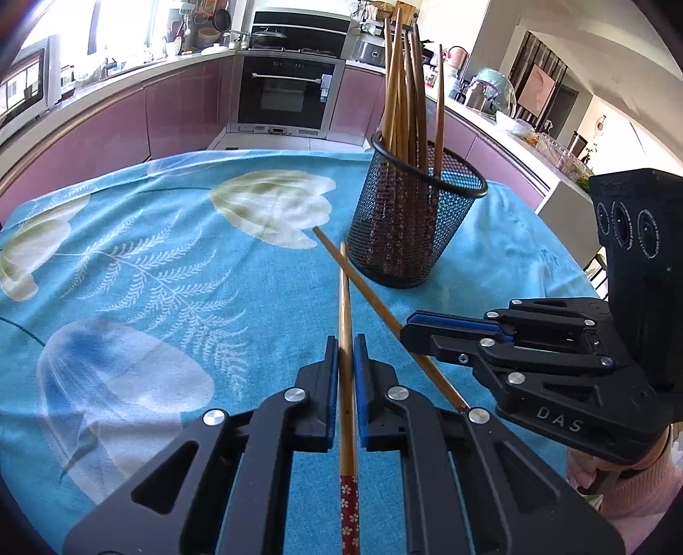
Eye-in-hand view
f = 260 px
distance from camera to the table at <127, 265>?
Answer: Around 6.1in
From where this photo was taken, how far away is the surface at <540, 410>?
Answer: Around 2.6in
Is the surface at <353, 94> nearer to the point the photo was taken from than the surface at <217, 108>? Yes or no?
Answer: No
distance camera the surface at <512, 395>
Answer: Around 3.0in
